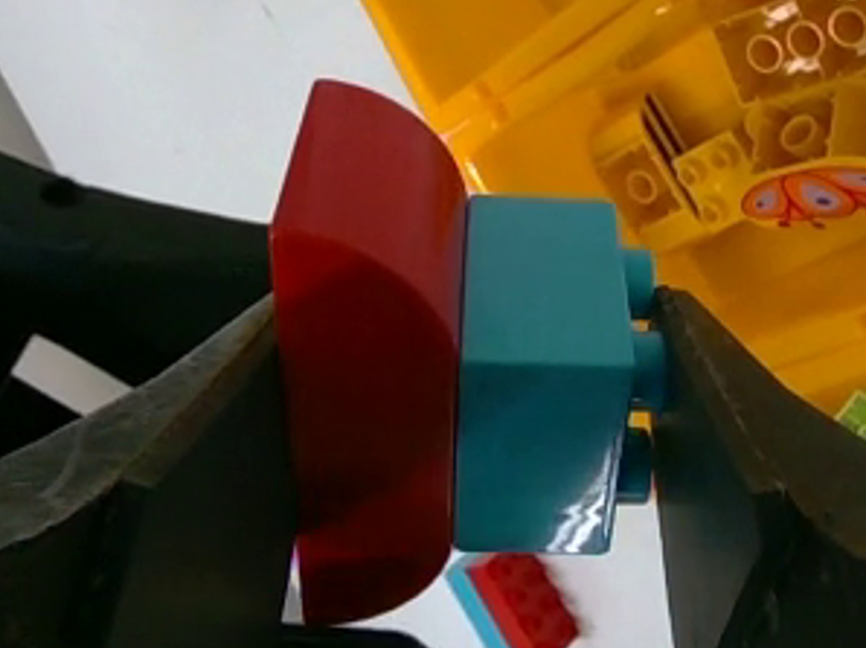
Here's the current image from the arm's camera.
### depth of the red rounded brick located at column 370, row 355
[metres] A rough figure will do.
0.12 m.

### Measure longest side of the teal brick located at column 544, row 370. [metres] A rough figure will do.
0.04 m.

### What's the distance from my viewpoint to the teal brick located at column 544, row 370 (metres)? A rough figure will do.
0.12 m.

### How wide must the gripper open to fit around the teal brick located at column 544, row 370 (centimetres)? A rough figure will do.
2 cm.

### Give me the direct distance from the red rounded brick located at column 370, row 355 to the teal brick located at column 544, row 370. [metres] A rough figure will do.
0.02 m.

